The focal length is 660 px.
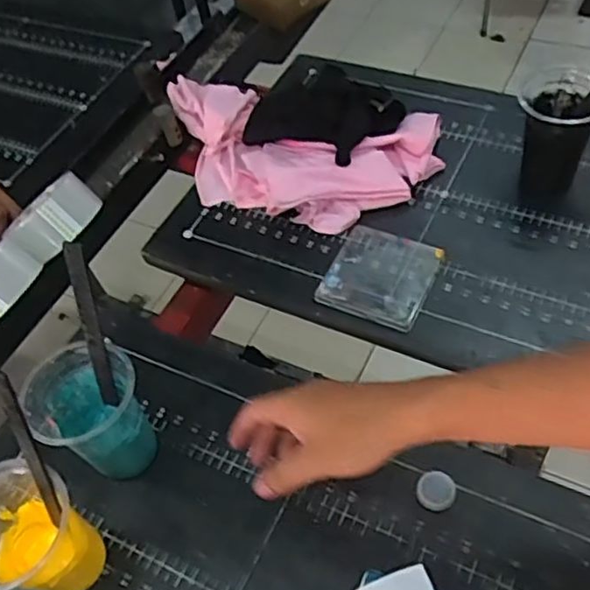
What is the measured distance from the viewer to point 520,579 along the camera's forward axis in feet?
1.630

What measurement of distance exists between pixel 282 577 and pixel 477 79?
2.263 m

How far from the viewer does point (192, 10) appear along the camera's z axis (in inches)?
98.26

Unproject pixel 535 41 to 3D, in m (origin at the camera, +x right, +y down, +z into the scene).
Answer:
(0.756, -0.797, 2.071)

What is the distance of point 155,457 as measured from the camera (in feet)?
1.975

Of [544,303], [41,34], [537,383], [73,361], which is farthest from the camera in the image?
[41,34]

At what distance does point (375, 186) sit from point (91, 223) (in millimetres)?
316

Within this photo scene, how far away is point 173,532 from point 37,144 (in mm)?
592

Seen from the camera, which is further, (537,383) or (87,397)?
(87,397)

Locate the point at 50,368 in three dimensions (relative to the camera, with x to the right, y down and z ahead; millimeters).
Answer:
(-196, 59, 537)

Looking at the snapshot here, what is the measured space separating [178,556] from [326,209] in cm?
38.6

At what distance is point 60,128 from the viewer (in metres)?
0.933

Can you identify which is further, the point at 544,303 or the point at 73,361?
the point at 544,303

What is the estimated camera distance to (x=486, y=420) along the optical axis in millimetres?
417

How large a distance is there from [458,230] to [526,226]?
0.234 ft

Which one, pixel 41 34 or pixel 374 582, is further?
pixel 41 34

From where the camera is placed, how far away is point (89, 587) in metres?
0.540

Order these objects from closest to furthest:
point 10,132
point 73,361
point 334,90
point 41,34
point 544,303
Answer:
point 73,361
point 544,303
point 334,90
point 10,132
point 41,34

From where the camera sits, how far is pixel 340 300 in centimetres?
67.0

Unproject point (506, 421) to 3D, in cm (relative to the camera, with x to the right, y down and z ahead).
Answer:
(13.4, 8.0, 41.5)

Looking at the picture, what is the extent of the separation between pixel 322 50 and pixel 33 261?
78.82 inches

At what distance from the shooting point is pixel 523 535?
51.5 cm

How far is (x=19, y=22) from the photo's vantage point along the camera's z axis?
1.115 m
